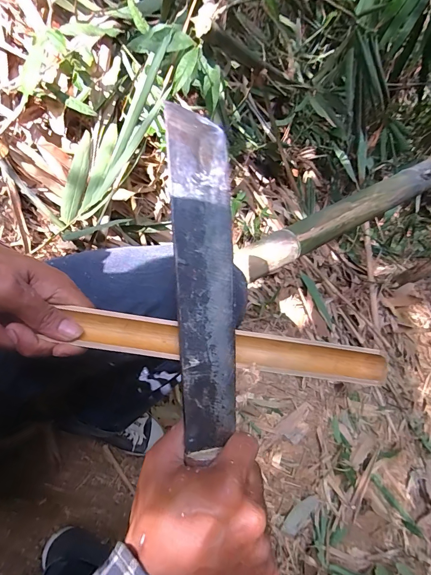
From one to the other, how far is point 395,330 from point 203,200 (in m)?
1.997

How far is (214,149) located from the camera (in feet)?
0.818

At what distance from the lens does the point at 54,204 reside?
0.742 metres

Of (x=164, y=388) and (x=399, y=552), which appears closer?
(x=164, y=388)

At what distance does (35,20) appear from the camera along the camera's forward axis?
766 millimetres

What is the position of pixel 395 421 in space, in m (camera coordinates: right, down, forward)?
(0.825, 0.619, 1.594)

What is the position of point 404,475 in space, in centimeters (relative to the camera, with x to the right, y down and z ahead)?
(76.7, 77.3, 141.0)

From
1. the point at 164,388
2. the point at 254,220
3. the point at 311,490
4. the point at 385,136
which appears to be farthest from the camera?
the point at 385,136

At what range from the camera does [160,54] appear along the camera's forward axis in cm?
59.4

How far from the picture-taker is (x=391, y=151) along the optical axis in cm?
221.6

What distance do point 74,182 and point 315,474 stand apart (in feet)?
3.658

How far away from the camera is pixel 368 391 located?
1.597 meters

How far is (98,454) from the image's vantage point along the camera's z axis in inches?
24.93

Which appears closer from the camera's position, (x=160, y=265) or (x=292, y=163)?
(x=160, y=265)

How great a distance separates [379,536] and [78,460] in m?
1.085

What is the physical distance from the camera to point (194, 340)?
0.772 feet

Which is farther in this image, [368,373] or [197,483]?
[368,373]

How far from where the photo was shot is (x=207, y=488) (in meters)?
0.201

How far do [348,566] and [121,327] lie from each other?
1.220m

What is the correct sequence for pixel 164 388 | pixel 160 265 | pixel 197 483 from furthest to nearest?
pixel 164 388 > pixel 160 265 > pixel 197 483

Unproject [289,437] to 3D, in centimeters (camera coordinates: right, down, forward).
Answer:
(22.1, 45.8, 102.4)

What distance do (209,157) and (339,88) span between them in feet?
3.413

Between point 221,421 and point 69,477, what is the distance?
510 mm
